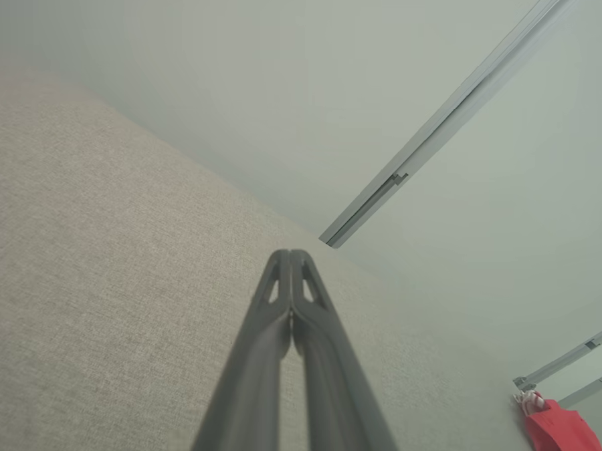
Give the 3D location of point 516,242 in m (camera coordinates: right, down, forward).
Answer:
(0.567, 0.045, 0.856)

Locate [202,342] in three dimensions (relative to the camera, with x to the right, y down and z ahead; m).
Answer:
(-0.065, 0.077, 0.211)

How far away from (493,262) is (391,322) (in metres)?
0.62

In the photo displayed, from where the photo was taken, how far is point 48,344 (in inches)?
6.12

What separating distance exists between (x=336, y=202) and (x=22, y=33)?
0.67 metres

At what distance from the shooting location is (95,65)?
0.58 metres

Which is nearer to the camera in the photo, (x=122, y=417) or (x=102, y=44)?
(x=122, y=417)

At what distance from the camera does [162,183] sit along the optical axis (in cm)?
32.4

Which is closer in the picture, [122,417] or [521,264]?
[122,417]

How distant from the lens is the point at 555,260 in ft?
2.91

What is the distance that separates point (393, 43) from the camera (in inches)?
24.17

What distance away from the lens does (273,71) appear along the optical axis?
62.2 centimetres

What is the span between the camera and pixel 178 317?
21.3 cm

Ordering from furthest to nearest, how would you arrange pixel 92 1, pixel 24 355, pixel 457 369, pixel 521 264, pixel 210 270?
1. pixel 521 264
2. pixel 92 1
3. pixel 457 369
4. pixel 210 270
5. pixel 24 355

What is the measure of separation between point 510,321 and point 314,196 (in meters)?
0.76

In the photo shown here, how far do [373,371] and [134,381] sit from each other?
0.714 feet

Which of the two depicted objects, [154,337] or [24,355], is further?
[154,337]

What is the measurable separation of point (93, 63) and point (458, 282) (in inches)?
39.03

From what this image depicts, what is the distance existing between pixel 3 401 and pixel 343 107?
0.65 m

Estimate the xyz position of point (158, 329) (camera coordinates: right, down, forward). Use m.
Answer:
(-0.089, 0.065, 0.198)

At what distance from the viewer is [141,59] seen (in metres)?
0.59

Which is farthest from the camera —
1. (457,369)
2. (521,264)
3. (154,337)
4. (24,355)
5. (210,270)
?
(521,264)

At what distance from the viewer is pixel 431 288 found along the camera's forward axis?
36.30 inches
